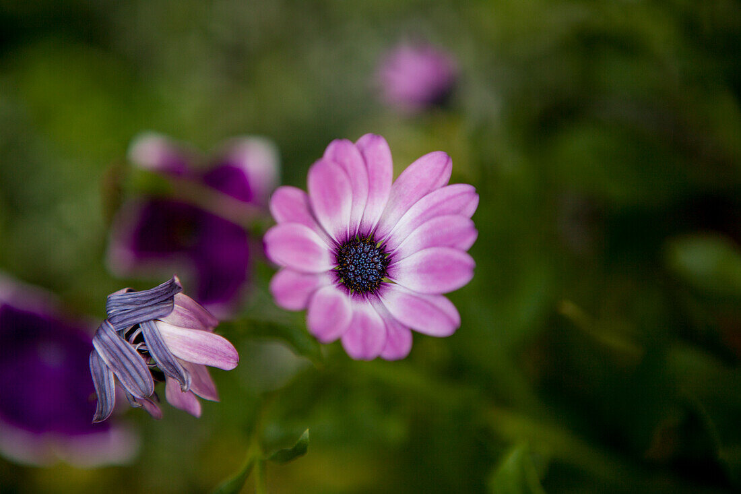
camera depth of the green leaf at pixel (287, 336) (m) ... 0.182
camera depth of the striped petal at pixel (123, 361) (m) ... 0.157
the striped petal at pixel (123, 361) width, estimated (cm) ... 0.8
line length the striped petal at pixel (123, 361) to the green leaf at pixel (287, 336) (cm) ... 4.5
